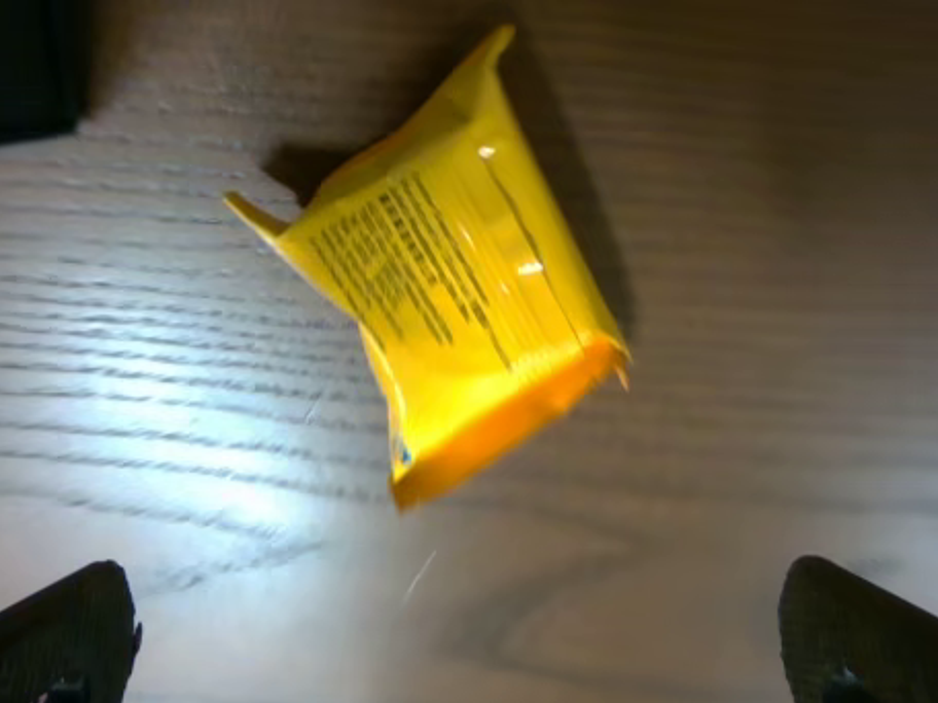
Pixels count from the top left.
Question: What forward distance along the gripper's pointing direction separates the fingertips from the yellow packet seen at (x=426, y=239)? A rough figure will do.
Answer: 4 cm

